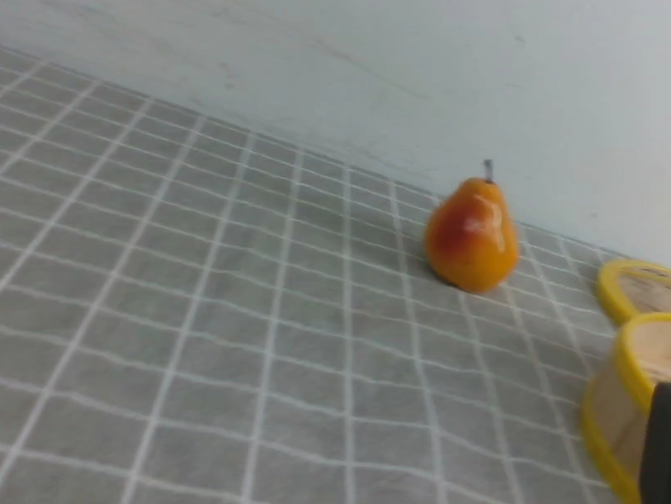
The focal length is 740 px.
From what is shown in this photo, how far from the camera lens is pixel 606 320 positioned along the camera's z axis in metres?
0.611

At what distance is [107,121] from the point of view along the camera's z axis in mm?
606

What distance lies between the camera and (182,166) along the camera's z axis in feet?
1.917

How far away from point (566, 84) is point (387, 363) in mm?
357

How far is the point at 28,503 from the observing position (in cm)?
28.7

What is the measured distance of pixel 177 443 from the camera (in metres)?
0.337

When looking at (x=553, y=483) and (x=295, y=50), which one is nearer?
(x=553, y=483)

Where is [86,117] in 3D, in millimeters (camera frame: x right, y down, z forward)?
(-190, -103, 597)

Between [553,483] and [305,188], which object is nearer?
[553,483]

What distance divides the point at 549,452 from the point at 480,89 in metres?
0.358

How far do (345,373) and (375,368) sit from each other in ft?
0.074

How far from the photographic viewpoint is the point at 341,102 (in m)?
0.667

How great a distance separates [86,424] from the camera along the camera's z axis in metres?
0.331

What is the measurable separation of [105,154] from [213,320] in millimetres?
193

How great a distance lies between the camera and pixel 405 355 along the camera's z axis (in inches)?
18.17

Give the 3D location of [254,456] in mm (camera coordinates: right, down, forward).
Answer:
(-36, 93, 345)

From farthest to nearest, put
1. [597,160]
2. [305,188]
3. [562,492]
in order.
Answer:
[597,160] > [305,188] > [562,492]

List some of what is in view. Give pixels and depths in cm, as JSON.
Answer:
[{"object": "pale wall", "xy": [407, 51], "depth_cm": 64.5}]
